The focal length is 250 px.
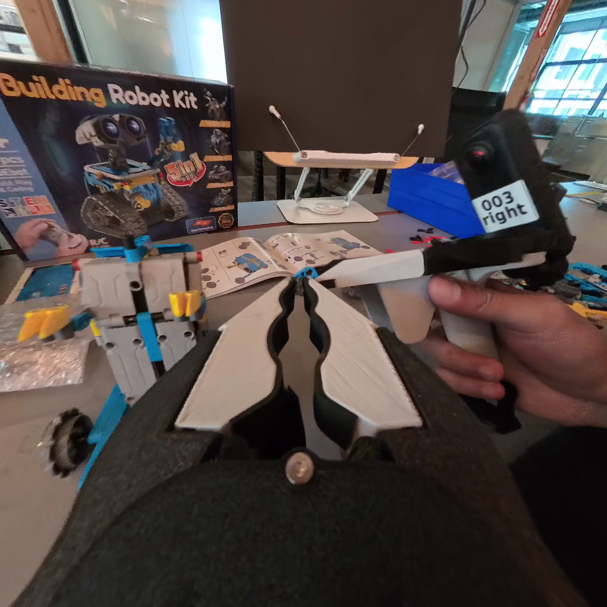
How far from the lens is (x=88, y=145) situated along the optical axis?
1.071 ft

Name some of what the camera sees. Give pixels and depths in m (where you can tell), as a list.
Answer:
- kit box [114,157]: 0.348 m
- crinkled plastic bag [39,355]: 0.201 m
- blue bin [426,203]: 0.600 m
- open instruction booklet [279,256]
- white stand [358,214]: 0.630 m
- grey table [33,492]: 0.160 m

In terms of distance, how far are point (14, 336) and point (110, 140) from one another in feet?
0.91

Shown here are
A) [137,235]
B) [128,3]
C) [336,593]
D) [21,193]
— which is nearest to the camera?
[336,593]

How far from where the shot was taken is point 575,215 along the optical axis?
770 mm

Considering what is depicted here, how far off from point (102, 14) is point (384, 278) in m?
4.17

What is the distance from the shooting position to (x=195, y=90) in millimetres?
352

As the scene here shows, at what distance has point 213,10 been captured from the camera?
8.942 feet

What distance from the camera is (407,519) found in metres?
0.04

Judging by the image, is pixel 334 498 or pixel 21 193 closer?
pixel 334 498

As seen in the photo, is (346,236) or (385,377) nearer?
(385,377)

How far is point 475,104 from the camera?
143.6 cm

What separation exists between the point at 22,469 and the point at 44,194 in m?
0.34

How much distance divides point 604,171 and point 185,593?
7467mm

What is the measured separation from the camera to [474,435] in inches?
2.41

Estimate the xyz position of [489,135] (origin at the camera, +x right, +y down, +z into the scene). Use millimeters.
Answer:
(127, -115, 174)

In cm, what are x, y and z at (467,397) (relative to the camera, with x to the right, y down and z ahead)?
(12.7, 7.3, 19.7)

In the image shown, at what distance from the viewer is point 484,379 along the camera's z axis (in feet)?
0.56
